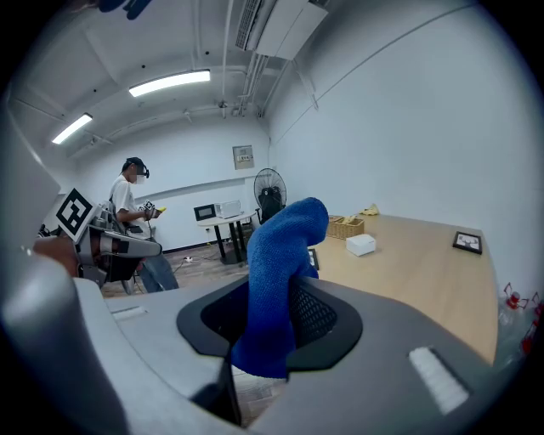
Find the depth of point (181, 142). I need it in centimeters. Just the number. 235.5
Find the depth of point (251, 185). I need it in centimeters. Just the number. 304.1
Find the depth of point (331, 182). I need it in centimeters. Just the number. 145.0
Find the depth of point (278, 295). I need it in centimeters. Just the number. 8.5
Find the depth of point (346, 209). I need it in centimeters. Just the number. 131.7
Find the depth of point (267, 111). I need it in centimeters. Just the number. 268.0
